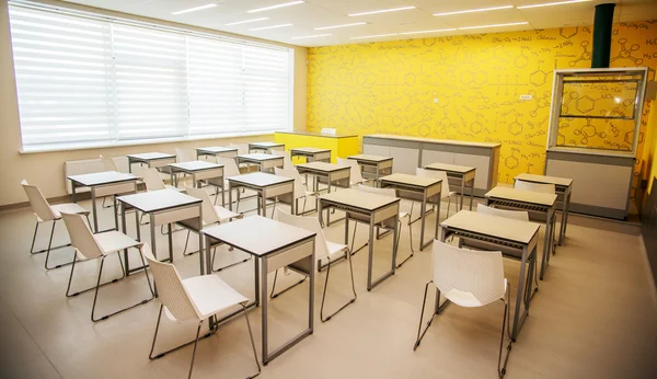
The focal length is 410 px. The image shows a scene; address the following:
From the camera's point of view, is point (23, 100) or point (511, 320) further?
point (23, 100)

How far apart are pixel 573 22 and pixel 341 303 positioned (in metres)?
6.77

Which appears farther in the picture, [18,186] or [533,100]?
[533,100]

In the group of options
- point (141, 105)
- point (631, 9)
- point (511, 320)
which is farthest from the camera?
point (141, 105)

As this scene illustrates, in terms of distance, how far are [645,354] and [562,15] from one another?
5.70 metres

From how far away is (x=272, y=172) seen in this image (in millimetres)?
7371

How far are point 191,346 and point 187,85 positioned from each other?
7059 mm

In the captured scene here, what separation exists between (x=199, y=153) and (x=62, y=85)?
7.92ft

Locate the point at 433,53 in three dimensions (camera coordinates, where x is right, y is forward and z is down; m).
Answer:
(2.37, 9.33, -3.09)

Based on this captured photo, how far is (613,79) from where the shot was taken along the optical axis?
6.31 m

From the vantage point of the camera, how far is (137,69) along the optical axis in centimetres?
784

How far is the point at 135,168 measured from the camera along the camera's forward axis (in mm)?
5633

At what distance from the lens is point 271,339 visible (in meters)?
3.02

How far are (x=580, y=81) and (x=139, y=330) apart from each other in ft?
23.2

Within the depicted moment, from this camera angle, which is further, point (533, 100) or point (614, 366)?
point (533, 100)

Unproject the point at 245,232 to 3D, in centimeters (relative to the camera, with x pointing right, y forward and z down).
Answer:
(-61, 303, 32)

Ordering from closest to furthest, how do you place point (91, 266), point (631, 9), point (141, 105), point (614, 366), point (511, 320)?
point (614, 366) < point (511, 320) < point (91, 266) < point (631, 9) < point (141, 105)

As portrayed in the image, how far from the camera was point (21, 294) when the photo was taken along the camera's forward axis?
3.62 metres

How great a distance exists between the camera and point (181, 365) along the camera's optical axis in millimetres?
2701

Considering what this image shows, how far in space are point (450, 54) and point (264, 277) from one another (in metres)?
8.02

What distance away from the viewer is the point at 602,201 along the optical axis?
250 inches

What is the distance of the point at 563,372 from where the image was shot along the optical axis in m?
2.74

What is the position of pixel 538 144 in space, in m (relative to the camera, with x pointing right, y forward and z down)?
(4.21, 8.24, -0.91)
